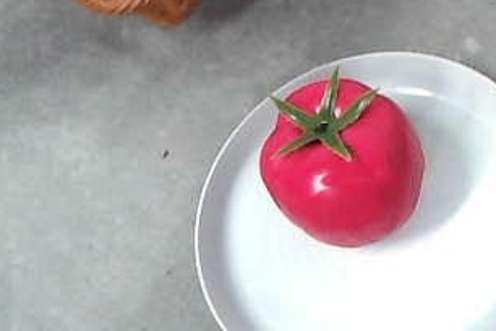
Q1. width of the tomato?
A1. 0.073m

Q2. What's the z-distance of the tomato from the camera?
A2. 0.323m

